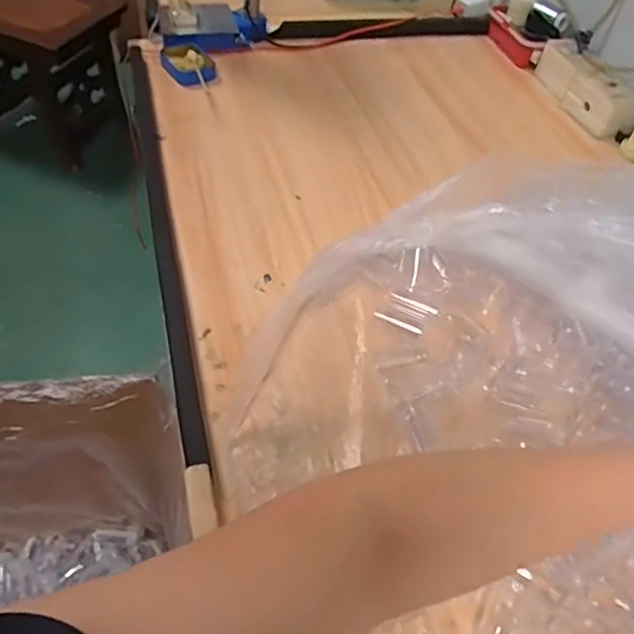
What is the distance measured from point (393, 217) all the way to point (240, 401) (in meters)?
0.23

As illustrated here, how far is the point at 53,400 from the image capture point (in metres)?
0.61

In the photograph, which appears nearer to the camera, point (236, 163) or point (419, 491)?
point (419, 491)

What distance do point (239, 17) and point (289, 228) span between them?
0.51 metres

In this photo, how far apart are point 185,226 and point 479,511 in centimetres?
50.8

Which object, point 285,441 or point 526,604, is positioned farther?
point 285,441

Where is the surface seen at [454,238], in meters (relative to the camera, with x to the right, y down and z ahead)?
(0.141, -0.080, 0.589)

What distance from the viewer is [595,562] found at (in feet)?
1.50

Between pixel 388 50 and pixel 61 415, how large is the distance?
2.688 ft

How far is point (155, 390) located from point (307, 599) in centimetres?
43.0

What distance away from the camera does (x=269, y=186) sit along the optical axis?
0.79 meters

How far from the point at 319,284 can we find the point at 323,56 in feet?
1.83

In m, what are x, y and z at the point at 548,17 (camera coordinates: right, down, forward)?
(0.421, -0.545, 1.049)

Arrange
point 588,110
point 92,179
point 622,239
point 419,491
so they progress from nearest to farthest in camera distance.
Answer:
1. point 419,491
2. point 622,239
3. point 588,110
4. point 92,179

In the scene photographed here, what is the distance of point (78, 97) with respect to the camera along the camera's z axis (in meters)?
1.58

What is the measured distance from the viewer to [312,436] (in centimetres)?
54.6

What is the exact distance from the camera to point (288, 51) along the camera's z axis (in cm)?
102.9

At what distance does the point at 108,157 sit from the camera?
1.72m

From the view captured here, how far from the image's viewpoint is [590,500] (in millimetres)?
330

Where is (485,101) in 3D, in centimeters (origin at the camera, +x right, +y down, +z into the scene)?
(28.2, -36.2, 96.8)

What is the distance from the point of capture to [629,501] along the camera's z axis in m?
0.33

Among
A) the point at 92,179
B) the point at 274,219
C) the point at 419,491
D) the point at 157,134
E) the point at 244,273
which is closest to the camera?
the point at 419,491

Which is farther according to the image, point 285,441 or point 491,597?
point 285,441
